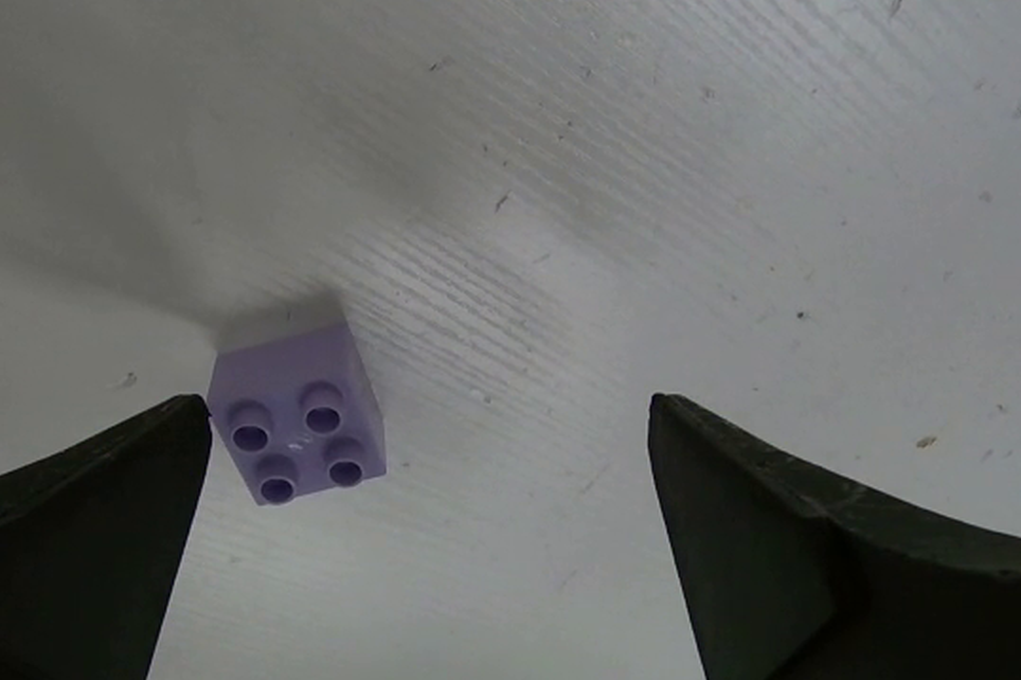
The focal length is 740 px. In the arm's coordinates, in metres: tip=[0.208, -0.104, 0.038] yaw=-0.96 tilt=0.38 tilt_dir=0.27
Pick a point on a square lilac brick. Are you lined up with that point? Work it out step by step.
Square lilac brick: pixel (292, 404)
Going straight down, the gripper lands at: (411, 339)
Offset right in the image ~ -0.027 m
Offset up in the image ~ -0.002 m
Image right, in the arm's axes = (cos(yaw), sin(yaw)) = (cos(-0.96), sin(-0.96)) = (0.574, -0.819)
Image up, in the arm's axes = (-sin(yaw), cos(yaw)) = (0.819, 0.574)
Move = offset right * image right + offset up * image up = -0.027 * (0.574, -0.819) + (-0.002) * (0.819, 0.574) = (-0.017, 0.021) m
New position = tip + move = (0.208, -0.104) + (-0.017, 0.021) = (0.191, -0.083) m
Distance to move = sqrt((-0.017)**2 + 0.021**2) = 0.027 m
Lined up (within 0.02 m)? 0.027 >= 0.02, so no
